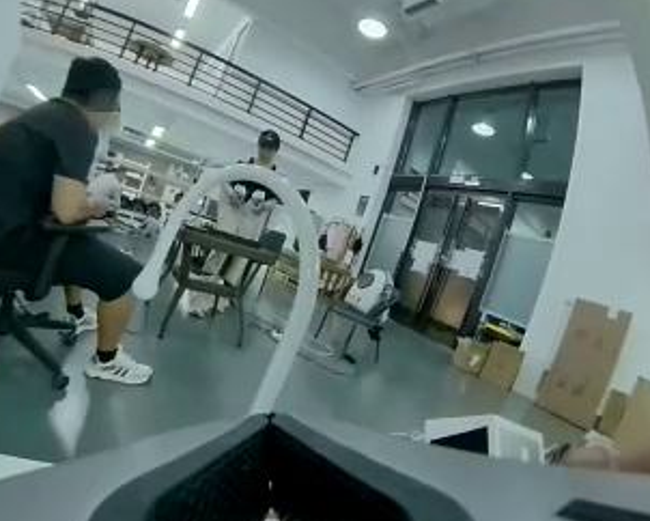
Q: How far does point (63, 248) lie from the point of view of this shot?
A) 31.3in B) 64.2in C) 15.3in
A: A)
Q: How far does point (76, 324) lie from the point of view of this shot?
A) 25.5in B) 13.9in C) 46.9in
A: C)
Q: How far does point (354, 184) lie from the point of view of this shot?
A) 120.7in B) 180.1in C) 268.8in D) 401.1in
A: C)
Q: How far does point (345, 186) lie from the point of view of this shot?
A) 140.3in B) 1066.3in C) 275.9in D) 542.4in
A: C)
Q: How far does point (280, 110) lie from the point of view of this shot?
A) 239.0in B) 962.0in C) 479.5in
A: A)
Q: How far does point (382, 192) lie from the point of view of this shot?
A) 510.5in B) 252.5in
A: B)
